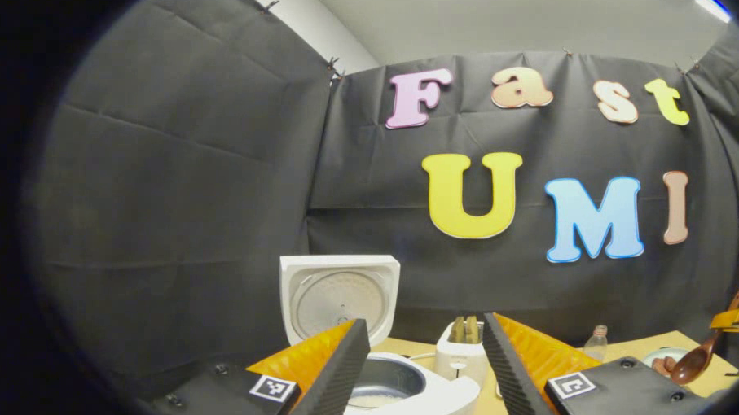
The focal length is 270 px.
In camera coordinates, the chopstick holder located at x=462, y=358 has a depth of 19 in.
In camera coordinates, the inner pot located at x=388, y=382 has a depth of 21 in.
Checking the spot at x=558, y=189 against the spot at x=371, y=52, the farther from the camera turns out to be the spot at x=371, y=52.
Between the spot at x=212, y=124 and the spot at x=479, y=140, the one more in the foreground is the spot at x=212, y=124.
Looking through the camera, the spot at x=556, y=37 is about 60 in away.
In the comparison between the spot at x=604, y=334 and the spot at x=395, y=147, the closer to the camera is the spot at x=604, y=334.
